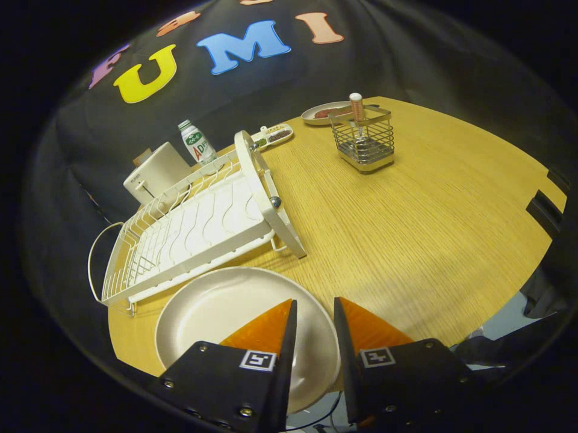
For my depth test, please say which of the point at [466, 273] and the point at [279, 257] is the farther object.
The point at [279, 257].

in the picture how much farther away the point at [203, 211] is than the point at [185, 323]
17.0 centimetres.

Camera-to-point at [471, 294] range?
10.7 centimetres.

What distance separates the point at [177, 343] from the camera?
17.7 centimetres.

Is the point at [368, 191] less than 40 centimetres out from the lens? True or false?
True.

